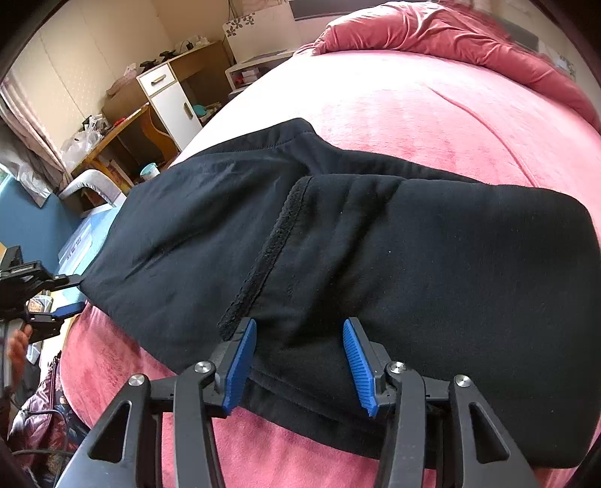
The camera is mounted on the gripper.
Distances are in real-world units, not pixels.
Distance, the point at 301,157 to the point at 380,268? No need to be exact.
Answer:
about 12 cm
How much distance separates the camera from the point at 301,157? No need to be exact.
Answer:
about 19 cm
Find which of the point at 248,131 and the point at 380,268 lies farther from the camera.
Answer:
the point at 248,131
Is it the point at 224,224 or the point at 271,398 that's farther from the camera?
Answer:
the point at 224,224
